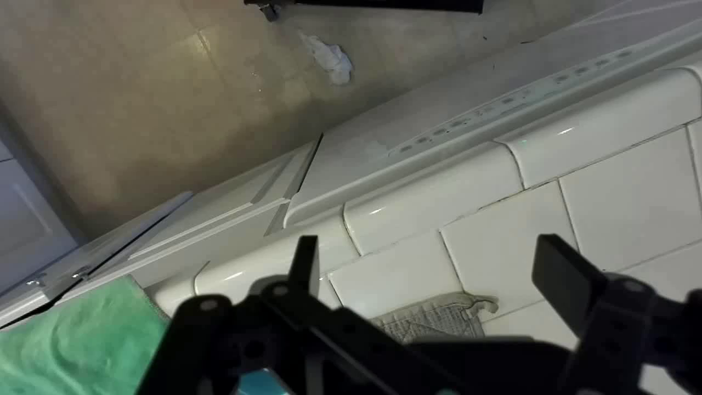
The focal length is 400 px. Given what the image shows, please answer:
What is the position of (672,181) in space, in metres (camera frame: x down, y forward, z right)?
(-0.015, 0.350, 0.277)

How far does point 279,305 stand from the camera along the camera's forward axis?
4.24 inches

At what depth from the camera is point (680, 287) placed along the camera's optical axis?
381mm

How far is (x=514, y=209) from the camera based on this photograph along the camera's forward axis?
357 millimetres

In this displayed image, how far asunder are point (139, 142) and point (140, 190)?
15.8 cm

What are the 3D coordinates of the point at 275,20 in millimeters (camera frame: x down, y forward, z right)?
(-517, 1163, -230)

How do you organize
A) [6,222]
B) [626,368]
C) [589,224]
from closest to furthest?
[626,368], [589,224], [6,222]

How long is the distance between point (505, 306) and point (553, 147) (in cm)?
15.5

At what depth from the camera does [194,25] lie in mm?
1178

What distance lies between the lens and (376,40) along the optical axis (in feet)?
3.87

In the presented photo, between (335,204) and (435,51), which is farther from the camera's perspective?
(435,51)

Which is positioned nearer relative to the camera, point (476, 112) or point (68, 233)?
point (476, 112)

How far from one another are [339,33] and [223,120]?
0.44m

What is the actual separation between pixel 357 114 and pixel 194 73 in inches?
19.96

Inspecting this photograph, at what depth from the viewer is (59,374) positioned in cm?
38.7

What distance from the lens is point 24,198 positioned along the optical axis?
115.0cm

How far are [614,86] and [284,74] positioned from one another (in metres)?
1.00

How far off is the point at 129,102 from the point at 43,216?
419 mm

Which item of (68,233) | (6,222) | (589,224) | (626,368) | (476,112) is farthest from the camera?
(68,233)

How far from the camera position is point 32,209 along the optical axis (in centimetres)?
115.5

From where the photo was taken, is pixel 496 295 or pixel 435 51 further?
pixel 435 51

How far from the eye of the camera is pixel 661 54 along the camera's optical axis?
0.39 m

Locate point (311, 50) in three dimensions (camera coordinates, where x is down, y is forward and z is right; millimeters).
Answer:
(-439, 1182, -126)
